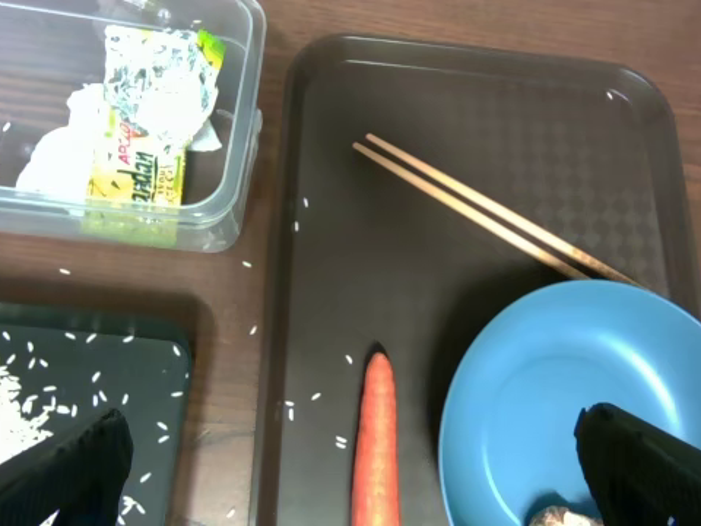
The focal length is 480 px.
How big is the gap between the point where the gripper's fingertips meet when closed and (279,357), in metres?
0.211

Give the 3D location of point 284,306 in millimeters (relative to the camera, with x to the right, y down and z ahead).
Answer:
(-43, 28, 309)

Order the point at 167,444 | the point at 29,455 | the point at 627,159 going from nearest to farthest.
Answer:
the point at 29,455 < the point at 167,444 < the point at 627,159

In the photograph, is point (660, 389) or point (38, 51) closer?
point (660, 389)

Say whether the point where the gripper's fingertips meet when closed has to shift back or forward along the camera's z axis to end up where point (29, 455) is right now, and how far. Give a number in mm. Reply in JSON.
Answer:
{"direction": "back", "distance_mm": 24}

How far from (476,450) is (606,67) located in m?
0.315

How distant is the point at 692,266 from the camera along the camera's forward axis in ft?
1.119

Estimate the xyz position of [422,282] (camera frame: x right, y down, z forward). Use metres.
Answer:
(0.049, 0.013, 0.322)

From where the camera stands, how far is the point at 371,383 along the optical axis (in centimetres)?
28.9

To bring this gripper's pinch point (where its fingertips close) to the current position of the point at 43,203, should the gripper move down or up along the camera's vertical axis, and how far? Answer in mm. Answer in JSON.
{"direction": "up", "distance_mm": 62}

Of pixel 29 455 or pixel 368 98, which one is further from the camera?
pixel 368 98

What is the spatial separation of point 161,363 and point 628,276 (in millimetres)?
325

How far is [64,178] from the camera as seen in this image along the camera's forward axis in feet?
0.960

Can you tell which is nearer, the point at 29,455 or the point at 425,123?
the point at 29,455

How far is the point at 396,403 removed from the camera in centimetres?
30.0

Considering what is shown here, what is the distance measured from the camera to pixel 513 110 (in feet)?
1.197

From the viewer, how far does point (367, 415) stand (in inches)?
11.17

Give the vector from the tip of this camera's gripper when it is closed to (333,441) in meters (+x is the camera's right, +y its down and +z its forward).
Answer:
(-0.010, 0.076, 0.196)

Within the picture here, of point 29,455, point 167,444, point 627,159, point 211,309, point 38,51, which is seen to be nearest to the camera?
point 29,455

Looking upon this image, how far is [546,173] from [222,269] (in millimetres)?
246

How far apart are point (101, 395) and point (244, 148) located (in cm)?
17.2

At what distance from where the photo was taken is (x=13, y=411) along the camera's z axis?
276mm

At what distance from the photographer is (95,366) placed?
287mm

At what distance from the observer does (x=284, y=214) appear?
322mm

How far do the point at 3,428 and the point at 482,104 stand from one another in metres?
0.383

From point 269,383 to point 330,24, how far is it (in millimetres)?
277

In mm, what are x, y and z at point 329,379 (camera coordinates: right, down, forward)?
(-13, 73, 300)
